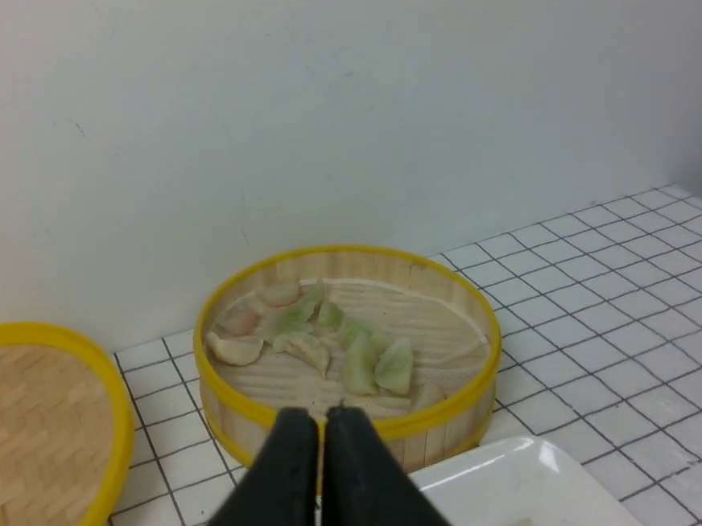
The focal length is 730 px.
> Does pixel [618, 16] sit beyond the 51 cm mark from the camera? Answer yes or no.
Yes
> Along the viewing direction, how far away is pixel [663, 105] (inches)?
Somewhere near 36.3 in.
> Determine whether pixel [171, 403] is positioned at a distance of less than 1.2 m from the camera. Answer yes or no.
Yes
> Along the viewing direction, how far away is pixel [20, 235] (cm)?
About 59.0 cm from the camera.
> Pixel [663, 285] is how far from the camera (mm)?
That's 800 mm.
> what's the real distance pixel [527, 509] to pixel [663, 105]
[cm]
59.1 cm
